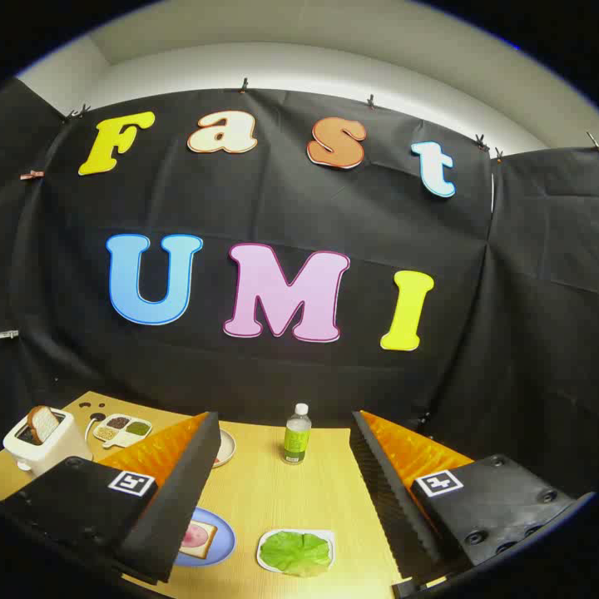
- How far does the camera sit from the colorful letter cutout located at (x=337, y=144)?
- About 0.735 m.
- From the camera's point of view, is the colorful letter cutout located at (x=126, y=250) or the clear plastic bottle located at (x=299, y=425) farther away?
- The colorful letter cutout is further.
